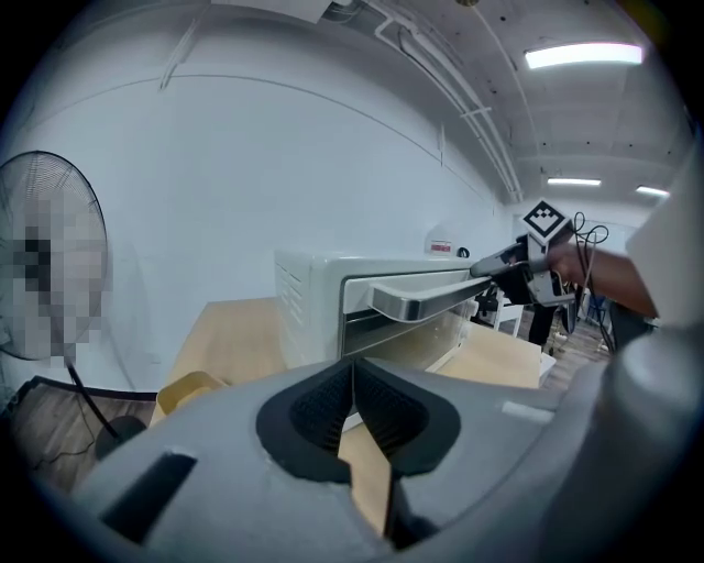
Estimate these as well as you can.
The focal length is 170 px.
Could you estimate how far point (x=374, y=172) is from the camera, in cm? 116.4
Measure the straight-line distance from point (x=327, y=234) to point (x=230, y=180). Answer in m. 0.653
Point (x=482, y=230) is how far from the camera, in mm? 2477
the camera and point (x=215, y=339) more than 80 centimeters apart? No.
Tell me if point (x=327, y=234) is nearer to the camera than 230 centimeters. Yes.
